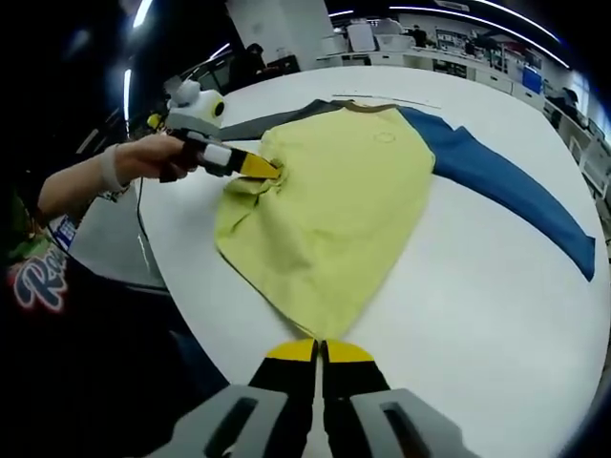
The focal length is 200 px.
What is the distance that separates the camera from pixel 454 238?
0.498 ft

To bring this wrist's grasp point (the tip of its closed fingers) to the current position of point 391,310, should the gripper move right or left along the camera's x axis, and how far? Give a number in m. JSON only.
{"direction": "right", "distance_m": 0.046}

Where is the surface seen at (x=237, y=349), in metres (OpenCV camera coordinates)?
(-0.068, 0.091, 0.149)

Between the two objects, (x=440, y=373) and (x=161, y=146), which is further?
(x=161, y=146)

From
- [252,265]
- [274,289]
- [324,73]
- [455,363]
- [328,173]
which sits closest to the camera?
[455,363]

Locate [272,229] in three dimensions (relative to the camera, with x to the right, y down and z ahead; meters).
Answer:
(-0.044, -0.015, 0.200)

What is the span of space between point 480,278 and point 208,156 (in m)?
0.298

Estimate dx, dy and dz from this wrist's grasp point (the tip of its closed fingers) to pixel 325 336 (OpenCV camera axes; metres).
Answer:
(-0.005, 0.009, 0.003)

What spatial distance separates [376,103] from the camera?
1.142ft

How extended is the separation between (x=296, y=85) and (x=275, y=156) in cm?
65.9

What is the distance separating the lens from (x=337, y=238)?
18.2cm

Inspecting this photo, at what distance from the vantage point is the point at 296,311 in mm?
146

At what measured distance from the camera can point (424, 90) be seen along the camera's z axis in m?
0.374

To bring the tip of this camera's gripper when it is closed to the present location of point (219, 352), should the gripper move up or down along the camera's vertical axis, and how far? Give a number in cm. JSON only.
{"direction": "down", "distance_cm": 4.4}

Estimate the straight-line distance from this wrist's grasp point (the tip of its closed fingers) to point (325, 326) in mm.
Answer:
9

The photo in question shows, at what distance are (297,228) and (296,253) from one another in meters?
0.026

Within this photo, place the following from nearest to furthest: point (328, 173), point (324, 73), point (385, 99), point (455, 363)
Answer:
point (455, 363) < point (328, 173) < point (385, 99) < point (324, 73)

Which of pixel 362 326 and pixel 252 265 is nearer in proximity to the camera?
pixel 362 326

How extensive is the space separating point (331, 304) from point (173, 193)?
442 mm

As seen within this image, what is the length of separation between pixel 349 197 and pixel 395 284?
4.09 inches

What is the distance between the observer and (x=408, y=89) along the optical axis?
0.386 meters

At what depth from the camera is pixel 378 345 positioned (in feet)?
0.413

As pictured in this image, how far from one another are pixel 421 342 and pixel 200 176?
0.451 meters

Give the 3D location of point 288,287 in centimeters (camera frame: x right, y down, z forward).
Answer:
(-2.2, 3.5, 16.0)

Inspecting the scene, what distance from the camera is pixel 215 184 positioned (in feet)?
1.024

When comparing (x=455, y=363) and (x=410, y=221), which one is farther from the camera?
(x=410, y=221)

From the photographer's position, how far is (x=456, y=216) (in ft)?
0.534
